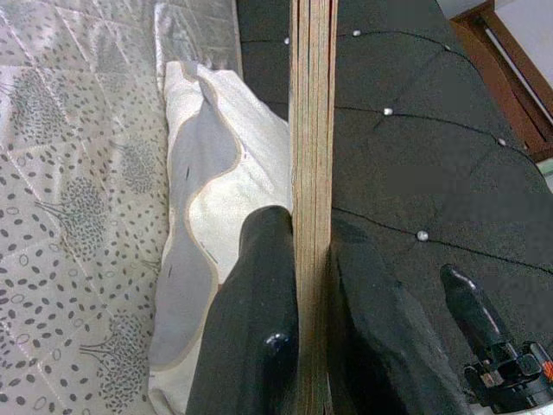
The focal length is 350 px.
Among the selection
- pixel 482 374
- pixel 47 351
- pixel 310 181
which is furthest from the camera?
pixel 47 351

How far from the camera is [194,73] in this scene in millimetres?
636

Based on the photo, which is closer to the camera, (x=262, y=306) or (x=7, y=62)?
(x=262, y=306)

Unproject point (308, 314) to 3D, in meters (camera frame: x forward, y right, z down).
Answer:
(0.082, 0.006, 0.025)

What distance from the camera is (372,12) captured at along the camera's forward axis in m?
0.898

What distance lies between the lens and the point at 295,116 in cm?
8.5

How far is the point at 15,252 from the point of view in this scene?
0.342 meters

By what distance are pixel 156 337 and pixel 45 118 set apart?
11.68 inches

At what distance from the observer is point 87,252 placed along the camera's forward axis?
41.1cm

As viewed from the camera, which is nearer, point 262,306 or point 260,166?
point 262,306

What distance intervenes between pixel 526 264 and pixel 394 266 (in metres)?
0.204

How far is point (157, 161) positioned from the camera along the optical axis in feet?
1.917

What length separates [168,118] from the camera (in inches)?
24.39

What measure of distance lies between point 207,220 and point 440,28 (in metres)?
0.739

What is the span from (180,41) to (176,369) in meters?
0.689

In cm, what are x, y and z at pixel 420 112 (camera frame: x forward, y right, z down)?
(73.9, 29.0, -19.8)

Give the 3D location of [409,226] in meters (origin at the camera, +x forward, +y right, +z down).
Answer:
(0.660, 0.238, 0.037)

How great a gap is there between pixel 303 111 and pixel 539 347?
27.1cm

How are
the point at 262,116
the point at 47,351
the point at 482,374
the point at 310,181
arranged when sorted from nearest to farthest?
the point at 310,181 < the point at 482,374 < the point at 47,351 < the point at 262,116

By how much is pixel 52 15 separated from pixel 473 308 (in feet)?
2.013

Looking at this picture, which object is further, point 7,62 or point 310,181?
point 7,62

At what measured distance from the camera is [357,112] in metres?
0.803

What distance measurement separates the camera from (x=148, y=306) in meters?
0.465
